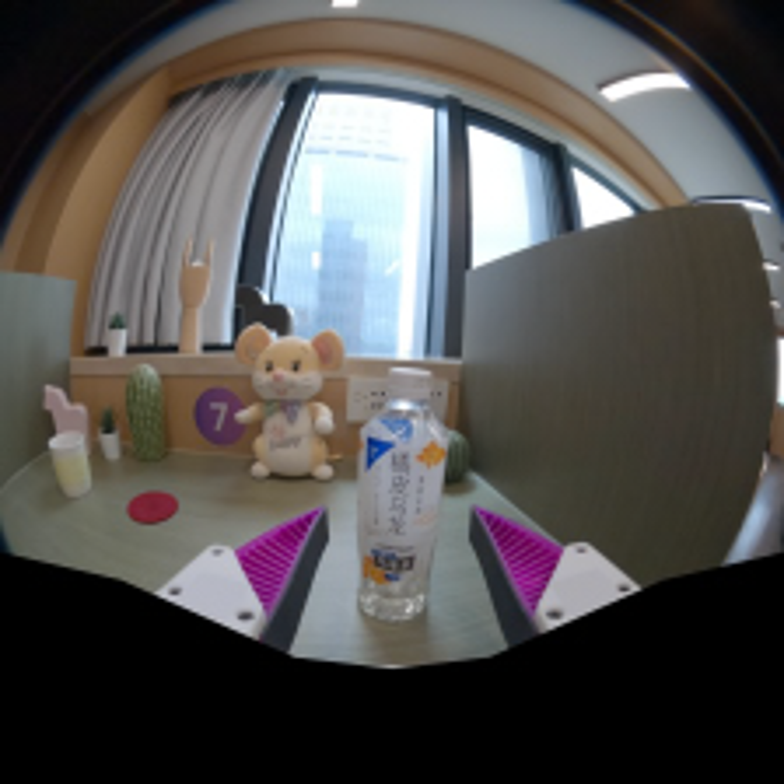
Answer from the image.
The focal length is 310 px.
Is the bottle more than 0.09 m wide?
No.
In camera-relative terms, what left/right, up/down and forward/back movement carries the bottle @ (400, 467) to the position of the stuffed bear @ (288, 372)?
Left by 0.168 m, then up by 0.078 m, then forward by 0.266 m.
